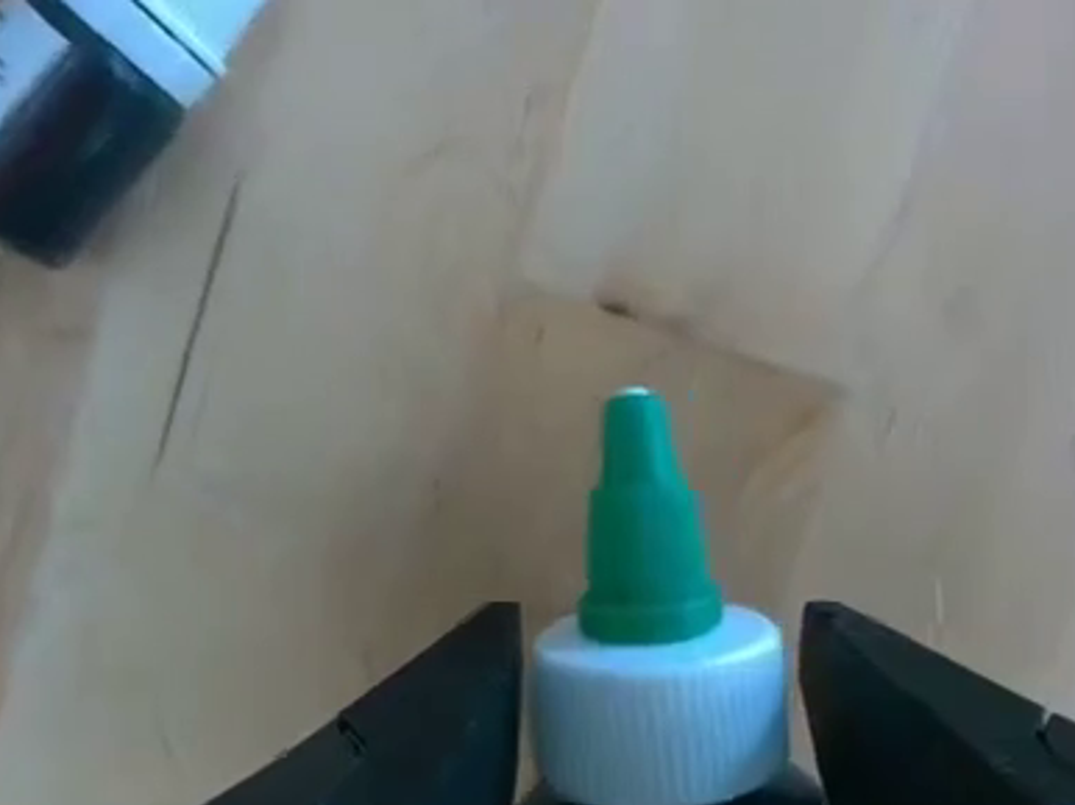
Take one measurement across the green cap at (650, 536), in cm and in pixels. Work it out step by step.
True span ≈ 2.5 cm
Edges: (650, 391), (650, 644)
Span in pixels = 644 - 391 = 253 px
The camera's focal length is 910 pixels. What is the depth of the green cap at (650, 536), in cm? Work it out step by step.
Distance = focal length * true span / span in pixels = 910 * 2.5 / 253 = 9.0 cm
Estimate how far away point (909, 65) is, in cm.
10.6
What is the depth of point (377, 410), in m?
0.11
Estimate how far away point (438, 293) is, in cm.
10.6
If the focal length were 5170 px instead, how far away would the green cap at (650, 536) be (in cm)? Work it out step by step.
Distance = focal length * true span / span in pixels = 5170 * 2.5 / 253 = 51.1 cm
